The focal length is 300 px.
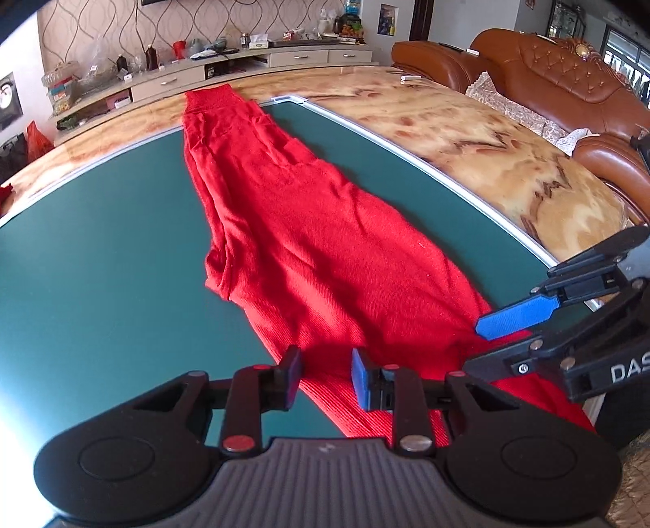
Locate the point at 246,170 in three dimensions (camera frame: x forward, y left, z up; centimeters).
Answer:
(28.9, 8.5, 11.2)

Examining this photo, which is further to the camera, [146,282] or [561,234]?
[561,234]

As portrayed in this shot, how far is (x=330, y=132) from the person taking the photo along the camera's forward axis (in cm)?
37.1

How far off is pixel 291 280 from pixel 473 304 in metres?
0.128

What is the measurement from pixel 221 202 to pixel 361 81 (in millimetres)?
616

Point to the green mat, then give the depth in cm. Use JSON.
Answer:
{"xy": [102, 252], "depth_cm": 21.5}

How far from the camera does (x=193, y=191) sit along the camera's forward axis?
10.74 inches

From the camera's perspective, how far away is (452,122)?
500 mm

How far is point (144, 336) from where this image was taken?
173mm

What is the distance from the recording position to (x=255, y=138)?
339mm

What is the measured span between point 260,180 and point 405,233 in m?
0.147

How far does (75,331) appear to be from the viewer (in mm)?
167

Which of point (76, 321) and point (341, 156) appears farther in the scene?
point (341, 156)

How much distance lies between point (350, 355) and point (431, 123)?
48.2 cm

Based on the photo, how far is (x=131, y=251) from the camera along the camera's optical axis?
21.9 cm

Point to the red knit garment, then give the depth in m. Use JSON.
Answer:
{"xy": [325, 252], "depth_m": 0.220}

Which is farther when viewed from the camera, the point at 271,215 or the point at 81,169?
the point at 81,169

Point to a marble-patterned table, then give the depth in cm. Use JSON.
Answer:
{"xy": [467, 134], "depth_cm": 46.7}

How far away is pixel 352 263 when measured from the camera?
218 millimetres

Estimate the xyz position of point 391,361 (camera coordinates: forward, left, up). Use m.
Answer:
(0.165, -0.035, -0.046)
